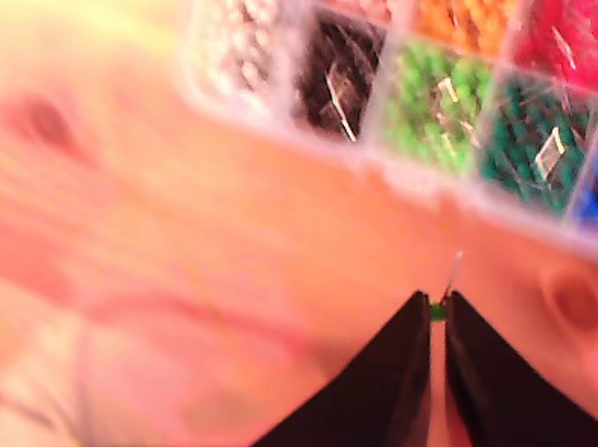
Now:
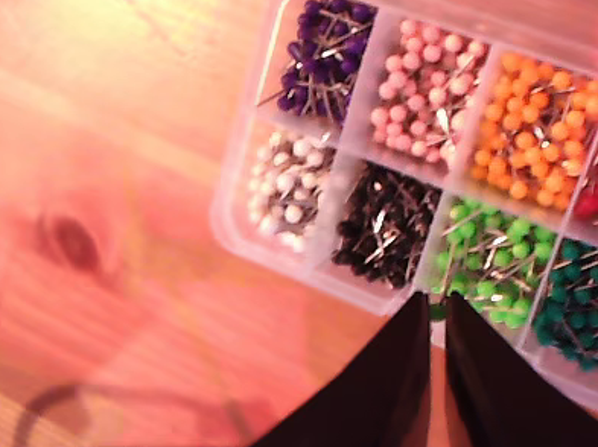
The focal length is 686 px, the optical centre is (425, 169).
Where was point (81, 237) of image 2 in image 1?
[50, 114]
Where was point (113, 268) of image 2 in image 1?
[83, 141]
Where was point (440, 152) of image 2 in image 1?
[385, 3]
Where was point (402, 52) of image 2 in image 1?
out of view
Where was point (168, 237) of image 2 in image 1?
[133, 107]
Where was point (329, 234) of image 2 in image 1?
[285, 88]
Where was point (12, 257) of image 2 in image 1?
out of view
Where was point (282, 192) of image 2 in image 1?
[238, 50]
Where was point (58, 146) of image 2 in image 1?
[19, 23]
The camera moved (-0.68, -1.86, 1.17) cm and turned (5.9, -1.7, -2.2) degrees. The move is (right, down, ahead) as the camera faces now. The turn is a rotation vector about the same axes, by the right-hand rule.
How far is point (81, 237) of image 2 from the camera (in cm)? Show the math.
In image 1: (50, 114)
Lens distortion: small
Without the rotation = (50, 114) rotated by (-5.9, 1.7, 2.2) degrees = (78, 171)
Disparity in y = 171 - 237 = -66 px
Pixels from centre = 171 - 169 = 2 px
Depth = (focal length * move down - pixels from centre * move ahead) / disparity = (686 * (-1.86) - 2 * 1.17) / (-66) = (-1275.96 - 2.34) / (-66) = -1278.3 / (-66) = 19.4 cm
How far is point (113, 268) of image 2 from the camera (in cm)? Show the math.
In image 1: (83, 141)
Lens distortion: small
Without the rotation = (83, 141) rotated by (-5.9, 1.7, 2.2) degrees = (108, 199)
Disparity in y = 199 - 268 = -69 px
Pixels from centre = 199 - 169 = 30 px
Depth = (focal length * move down - pixels from centre * move ahead) / disparity = (686 * (-1.86) - 30 * 1.17) / (-69) = (-1275.96 - 35.1) / (-69) = -1311.06 / (-69) = 19.0 cm
